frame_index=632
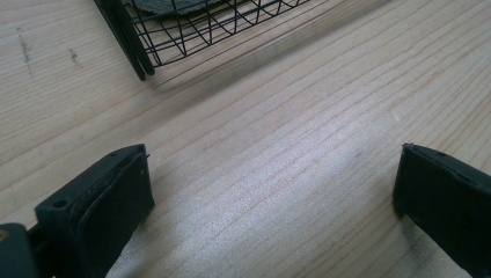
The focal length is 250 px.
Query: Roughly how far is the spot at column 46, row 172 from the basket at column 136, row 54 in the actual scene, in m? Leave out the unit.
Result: 0.061
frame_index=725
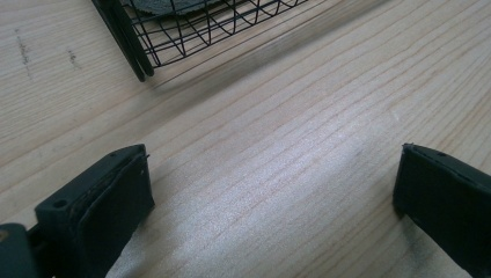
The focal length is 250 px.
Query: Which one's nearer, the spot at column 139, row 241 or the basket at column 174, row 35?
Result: spot at column 139, row 241
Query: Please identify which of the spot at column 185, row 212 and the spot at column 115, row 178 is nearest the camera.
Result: spot at column 115, row 178
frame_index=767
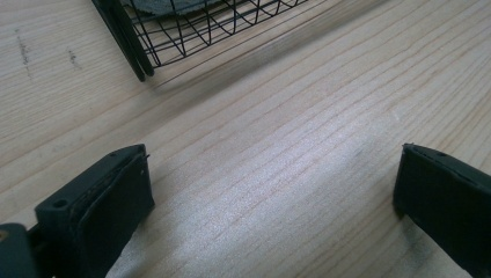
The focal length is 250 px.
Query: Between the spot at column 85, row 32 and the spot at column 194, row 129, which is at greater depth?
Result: spot at column 85, row 32
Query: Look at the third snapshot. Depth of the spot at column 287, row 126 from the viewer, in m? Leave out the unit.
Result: 0.113
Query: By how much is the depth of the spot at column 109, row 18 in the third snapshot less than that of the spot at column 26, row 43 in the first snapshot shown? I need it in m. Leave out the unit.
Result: 0.050
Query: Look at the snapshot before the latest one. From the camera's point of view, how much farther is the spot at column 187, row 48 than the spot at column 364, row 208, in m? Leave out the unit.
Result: 0.037
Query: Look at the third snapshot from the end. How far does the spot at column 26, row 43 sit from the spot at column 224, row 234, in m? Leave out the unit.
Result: 0.149
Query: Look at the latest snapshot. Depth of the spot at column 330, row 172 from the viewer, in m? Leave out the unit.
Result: 0.103
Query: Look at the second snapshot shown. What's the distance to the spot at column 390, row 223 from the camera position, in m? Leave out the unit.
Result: 0.094
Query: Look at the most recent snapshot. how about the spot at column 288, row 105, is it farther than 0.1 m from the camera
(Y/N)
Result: Y.
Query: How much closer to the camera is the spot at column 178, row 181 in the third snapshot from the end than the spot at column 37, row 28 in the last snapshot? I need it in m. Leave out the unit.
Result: 0.040
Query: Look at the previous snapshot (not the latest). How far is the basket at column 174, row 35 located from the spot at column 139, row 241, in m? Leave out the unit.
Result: 0.106
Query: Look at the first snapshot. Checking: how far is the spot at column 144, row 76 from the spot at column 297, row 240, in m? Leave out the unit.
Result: 0.093
